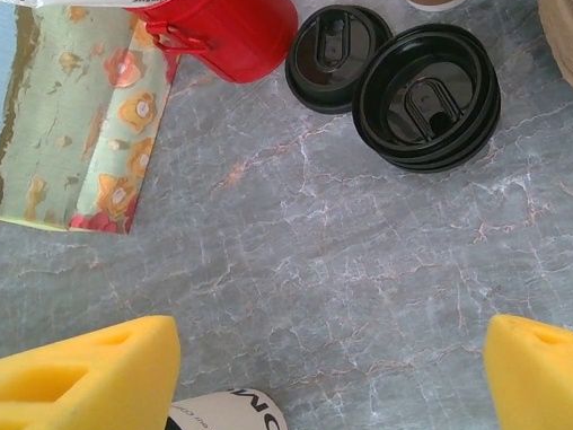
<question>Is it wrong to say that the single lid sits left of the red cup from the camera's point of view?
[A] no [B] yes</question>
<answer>B</answer>
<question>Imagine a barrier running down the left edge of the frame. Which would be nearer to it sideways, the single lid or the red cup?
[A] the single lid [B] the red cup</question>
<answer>B</answer>
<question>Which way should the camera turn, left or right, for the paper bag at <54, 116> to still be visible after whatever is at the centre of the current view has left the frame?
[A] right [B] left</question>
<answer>B</answer>
